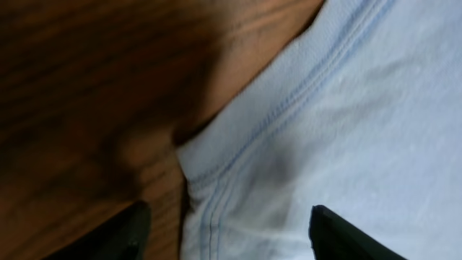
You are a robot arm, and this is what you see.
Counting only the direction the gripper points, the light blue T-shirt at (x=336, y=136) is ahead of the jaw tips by 1.2 in.
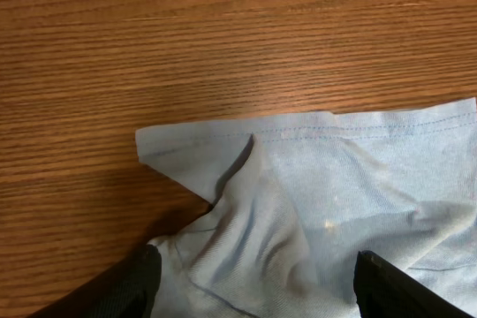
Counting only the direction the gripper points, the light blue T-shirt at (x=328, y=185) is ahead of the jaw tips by 2.9 in.
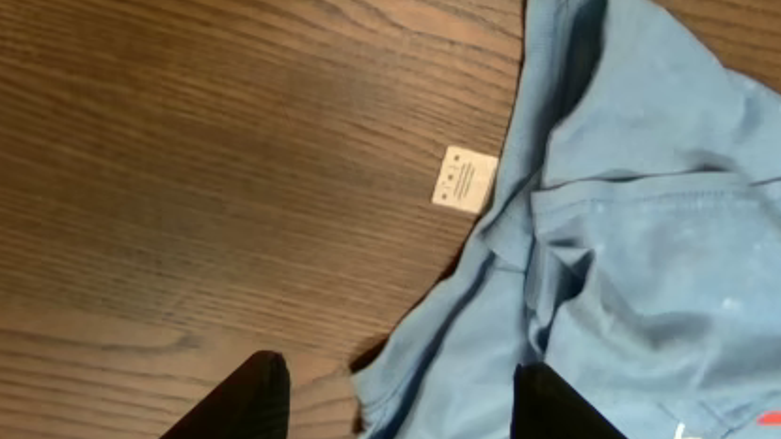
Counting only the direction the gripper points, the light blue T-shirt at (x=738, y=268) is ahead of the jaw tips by 6.9 in.
